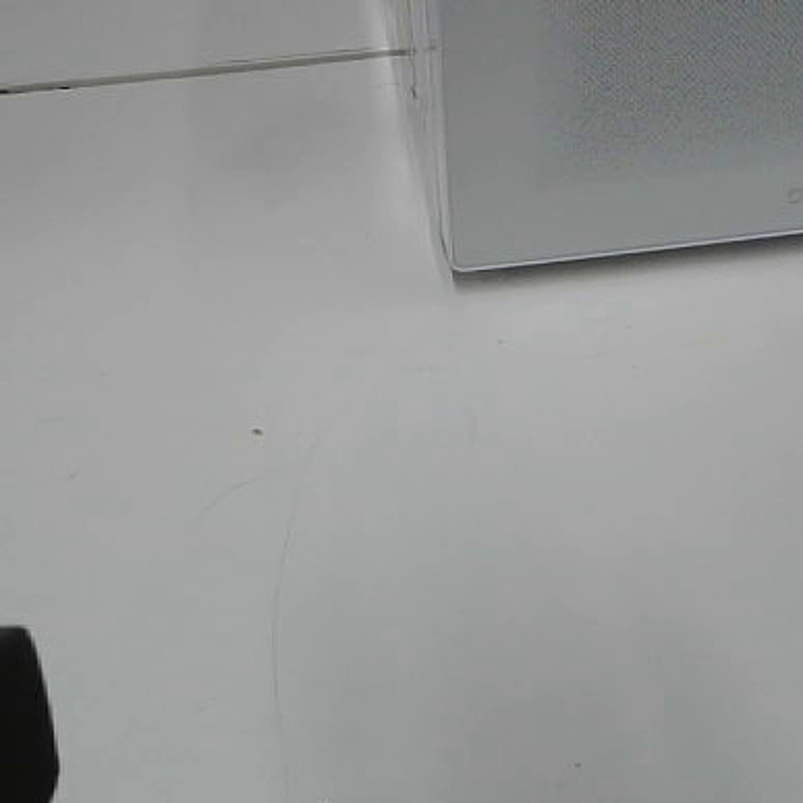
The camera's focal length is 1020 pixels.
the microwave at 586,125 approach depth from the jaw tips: 15 in.
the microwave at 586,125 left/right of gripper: Right.
